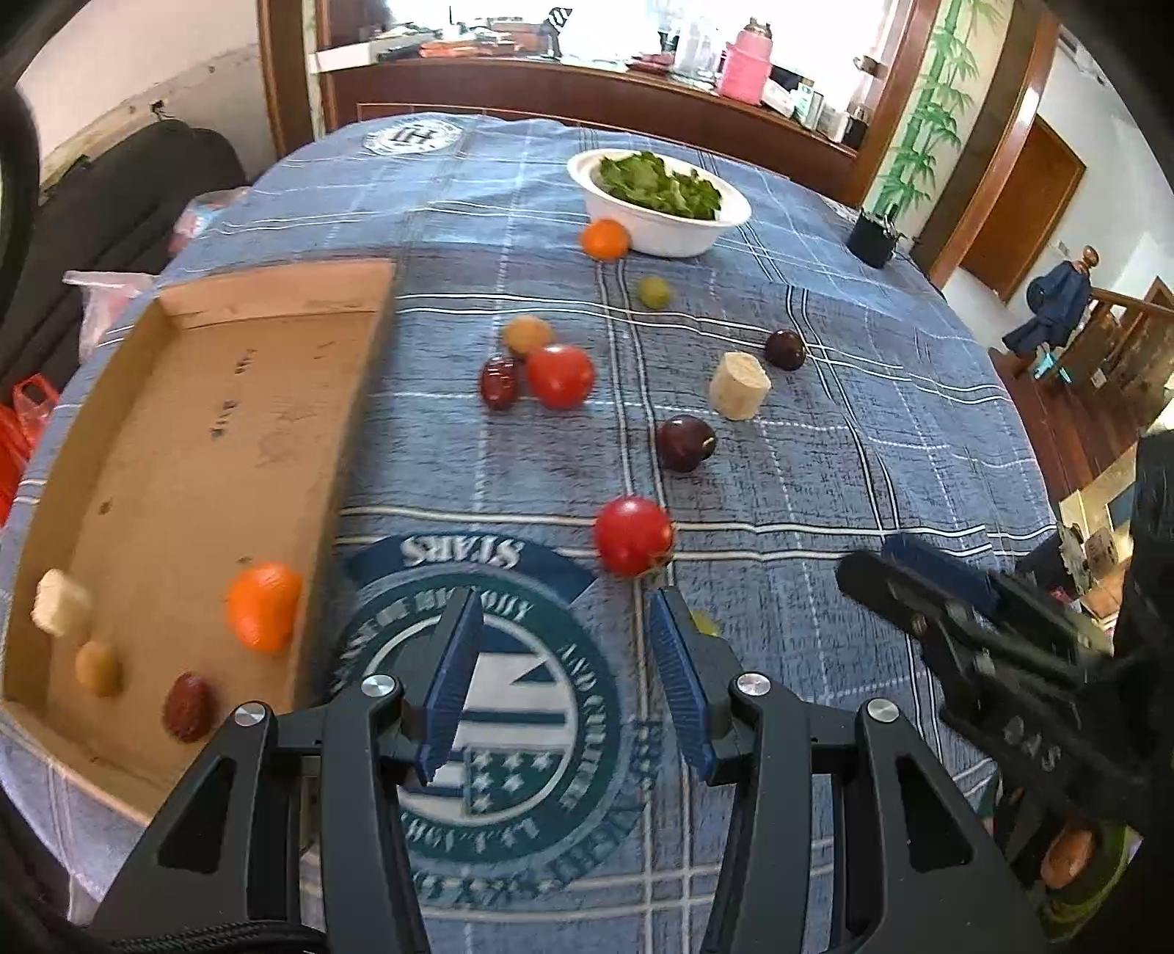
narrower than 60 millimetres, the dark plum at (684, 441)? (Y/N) Y
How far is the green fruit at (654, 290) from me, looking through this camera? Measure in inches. 11.0 inches
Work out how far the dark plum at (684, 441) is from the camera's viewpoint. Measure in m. 0.208 metres
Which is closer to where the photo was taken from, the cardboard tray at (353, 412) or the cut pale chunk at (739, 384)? the cardboard tray
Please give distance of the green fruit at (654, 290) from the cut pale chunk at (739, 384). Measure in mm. 97 millimetres
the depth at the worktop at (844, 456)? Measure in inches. 9.4 inches
